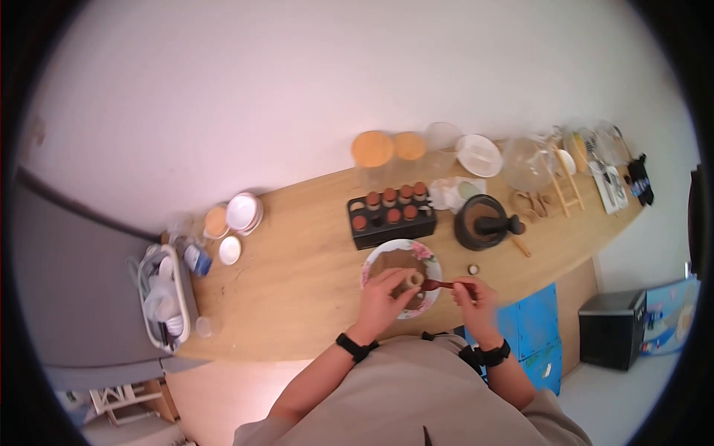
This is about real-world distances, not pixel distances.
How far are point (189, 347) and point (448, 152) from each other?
1077 mm

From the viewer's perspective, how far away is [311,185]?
68.3cm

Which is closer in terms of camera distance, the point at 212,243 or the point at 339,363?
the point at 339,363

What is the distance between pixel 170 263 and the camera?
557 millimetres

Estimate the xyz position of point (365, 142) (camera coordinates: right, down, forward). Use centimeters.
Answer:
(1.8, -18.9, 51.3)

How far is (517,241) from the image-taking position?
1.778 feet

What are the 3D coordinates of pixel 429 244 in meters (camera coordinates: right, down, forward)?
(0.194, 0.059, 0.600)

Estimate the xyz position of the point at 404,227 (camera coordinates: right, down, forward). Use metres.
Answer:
(0.110, 0.011, 0.534)

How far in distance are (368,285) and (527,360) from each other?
138.1 cm

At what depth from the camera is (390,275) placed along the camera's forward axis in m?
0.401

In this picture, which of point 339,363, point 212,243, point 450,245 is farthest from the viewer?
point 212,243

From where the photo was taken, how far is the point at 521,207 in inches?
22.15

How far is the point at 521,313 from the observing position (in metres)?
0.996

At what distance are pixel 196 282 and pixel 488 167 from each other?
1023 mm

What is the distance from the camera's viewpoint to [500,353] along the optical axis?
29.3cm

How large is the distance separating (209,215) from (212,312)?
0.320m

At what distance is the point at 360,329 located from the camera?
1.224 ft

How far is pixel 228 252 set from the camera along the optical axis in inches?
24.82

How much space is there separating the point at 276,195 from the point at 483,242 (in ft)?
2.023

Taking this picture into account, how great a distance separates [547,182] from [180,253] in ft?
4.172

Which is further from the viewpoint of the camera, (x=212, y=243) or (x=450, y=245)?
(x=212, y=243)

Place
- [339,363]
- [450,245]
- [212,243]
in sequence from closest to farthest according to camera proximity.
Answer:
1. [339,363]
2. [450,245]
3. [212,243]
